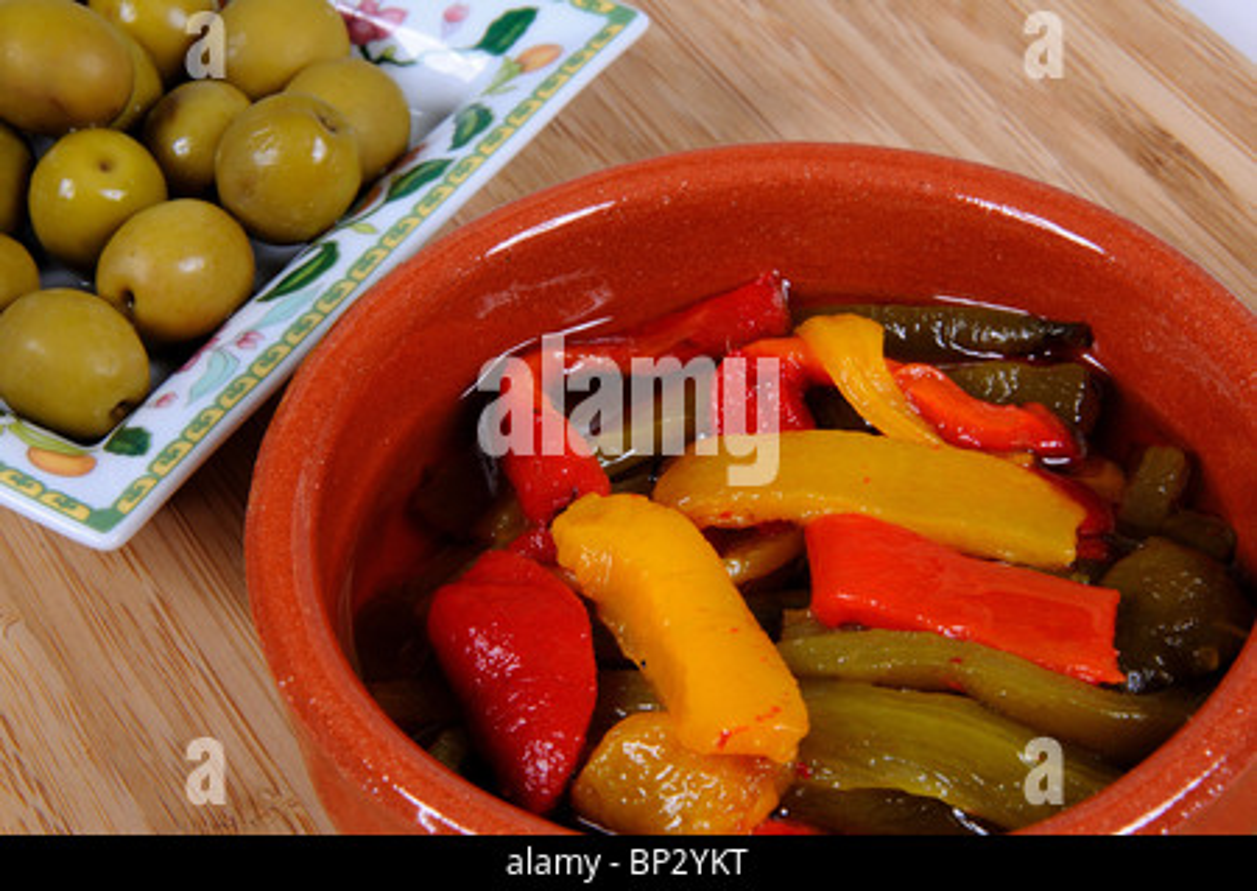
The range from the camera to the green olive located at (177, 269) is thirty-seven centimetres.
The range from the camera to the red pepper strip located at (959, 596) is twenty-nine centimetres.
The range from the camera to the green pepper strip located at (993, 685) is twenty-nine centimetres.
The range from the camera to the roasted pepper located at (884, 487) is thirty centimetres.
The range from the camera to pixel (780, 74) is forty-three centimetres.
